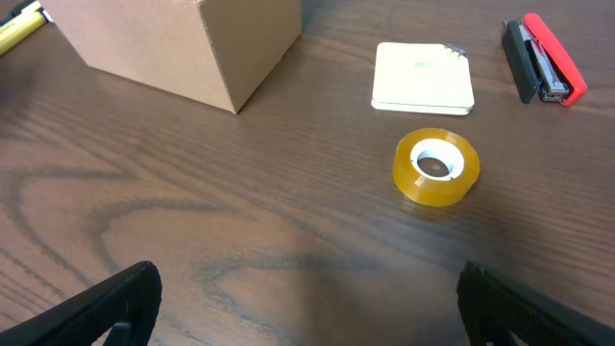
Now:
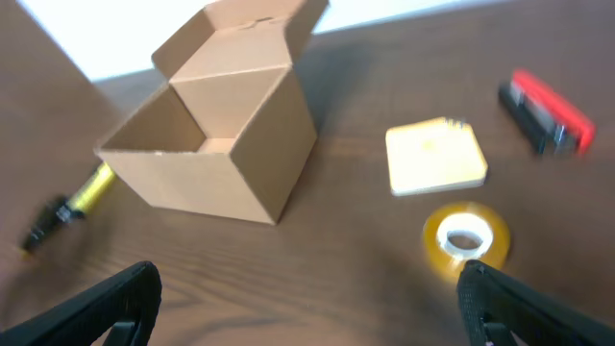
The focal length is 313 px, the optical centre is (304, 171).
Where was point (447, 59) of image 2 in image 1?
out of view
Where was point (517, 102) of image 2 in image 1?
[520, 45]
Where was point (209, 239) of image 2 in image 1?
[156, 115]
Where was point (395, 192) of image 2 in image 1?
[374, 105]
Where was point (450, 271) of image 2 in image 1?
[413, 191]
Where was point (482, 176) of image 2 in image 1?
[470, 105]
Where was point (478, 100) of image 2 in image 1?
[480, 35]
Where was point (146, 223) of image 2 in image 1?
[79, 83]
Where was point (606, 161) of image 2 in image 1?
[584, 121]
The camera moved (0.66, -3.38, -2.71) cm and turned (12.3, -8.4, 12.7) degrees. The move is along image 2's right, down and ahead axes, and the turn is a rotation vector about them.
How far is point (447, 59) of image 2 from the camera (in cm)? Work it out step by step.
In image 1: out of view, so can't triangulate
Depth by eye ≈ 41.1 cm
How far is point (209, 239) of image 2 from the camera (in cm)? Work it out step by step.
In image 1: (156, 115)
Lens distortion: small
Corrected for the turn = (156, 115) rotated by (-12.3, 8.4, -12.7) degrees = (208, 210)
Shift in y = 210 - 239 = -29 px
Pixels from centre = 210 - 171 = 39 px
Depth = (focal length × move down - pixels from centre × move ahead) / shift = (313 × (-3.38) - 39 × (-2.71)) / (-29) = (-1057.94 - (-105.69)) / (-29) = -952.25 / (-29) = 32.8 cm
